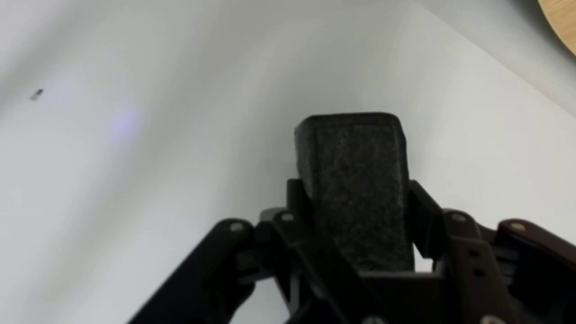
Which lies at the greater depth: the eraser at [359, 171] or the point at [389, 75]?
The point at [389, 75]
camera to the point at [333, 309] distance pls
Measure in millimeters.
74 mm
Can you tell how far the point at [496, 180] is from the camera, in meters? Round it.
0.33 m
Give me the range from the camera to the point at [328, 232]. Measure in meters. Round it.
0.15 m
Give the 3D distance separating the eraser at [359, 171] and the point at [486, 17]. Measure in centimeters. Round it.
41 cm
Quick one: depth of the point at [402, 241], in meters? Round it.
0.15 m
